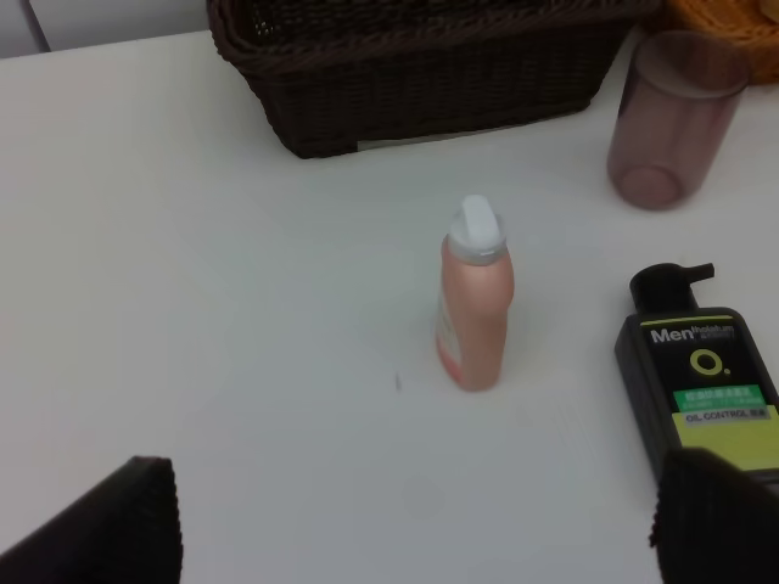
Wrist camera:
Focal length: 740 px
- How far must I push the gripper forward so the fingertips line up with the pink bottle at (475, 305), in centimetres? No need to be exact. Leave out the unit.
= 22
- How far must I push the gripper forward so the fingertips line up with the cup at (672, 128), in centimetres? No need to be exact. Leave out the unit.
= 34
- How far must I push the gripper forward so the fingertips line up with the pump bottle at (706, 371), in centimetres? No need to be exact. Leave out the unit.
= 23
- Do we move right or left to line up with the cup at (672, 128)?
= right
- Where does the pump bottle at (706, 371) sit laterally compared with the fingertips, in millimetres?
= 155 to the right
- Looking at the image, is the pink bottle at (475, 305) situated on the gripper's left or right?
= right
